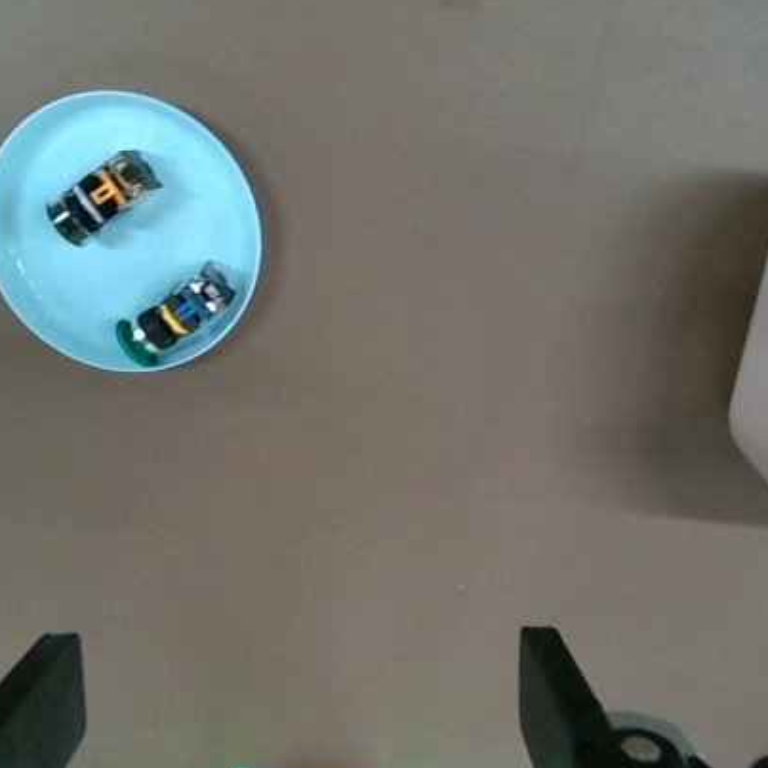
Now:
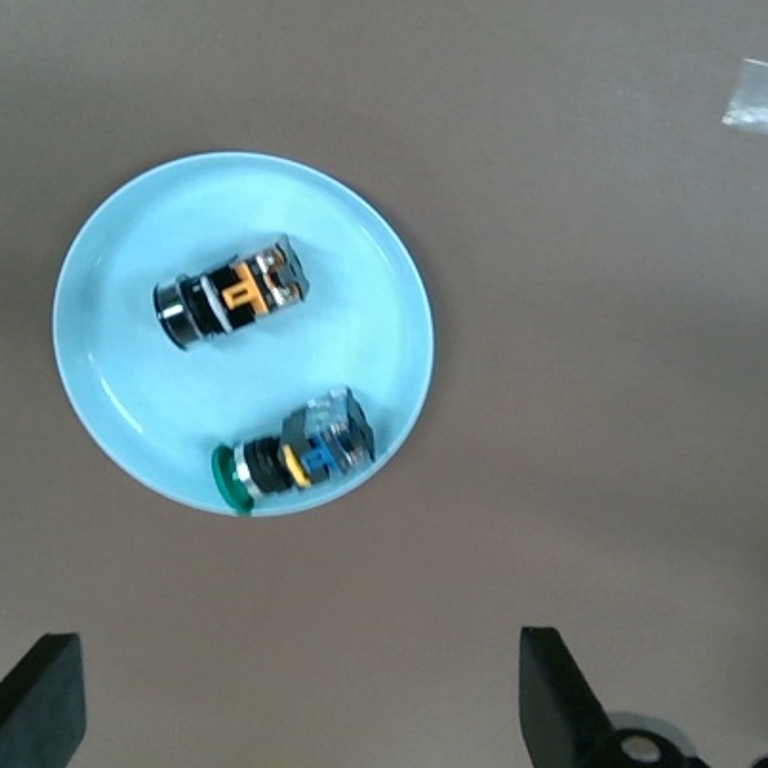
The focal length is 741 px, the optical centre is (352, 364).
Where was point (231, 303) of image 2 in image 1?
[98, 201]
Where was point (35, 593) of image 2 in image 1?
[15, 470]
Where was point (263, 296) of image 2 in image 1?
[120, 191]
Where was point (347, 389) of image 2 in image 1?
[208, 262]
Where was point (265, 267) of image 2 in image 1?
[117, 170]
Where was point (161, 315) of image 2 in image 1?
[54, 221]
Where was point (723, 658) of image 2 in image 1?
[562, 442]
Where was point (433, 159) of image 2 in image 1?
[232, 73]
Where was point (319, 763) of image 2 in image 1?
[262, 584]
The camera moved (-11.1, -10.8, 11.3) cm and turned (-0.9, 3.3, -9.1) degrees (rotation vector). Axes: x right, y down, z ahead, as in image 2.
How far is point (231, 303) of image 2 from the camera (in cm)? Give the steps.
Same point in image 1: (98, 201)
Lens distortion: small
With the camera's turn undone = (98, 201) rotated by (0.9, -3.3, 9.1) degrees = (79, 143)
Parallax in y = 143 − 303 = -160 px
Pixels from centre = 143 − 364 = -221 px
Depth = (focal length × move down − pixels from centre × move ahead) / parallax = (741 × (-10.8) − (-221) × 11.3) / (-160) = (-8002.8 − (-2497.3)) / (-160) = -5505.5 / (-160) = 34.4 cm
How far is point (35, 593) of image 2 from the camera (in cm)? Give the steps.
Same point in image 1: (15, 470)
Lens distortion: small
With the camera's turn undone = (15, 470) rotated by (0.9, -3.3, 9.1) degrees = (-49, 402)
Parallax in y = 402 − 593 = -191 px
Pixels from centre = 402 − 364 = 38 px
Depth = (focal length × move down − pixels from centre × move ahead) / parallax = (741 × (-10.8) − 38 × 11.3) / (-191) = (-8002.8 − 429.4) / (-191) = -8432.2 / (-191) = 44.1 cm
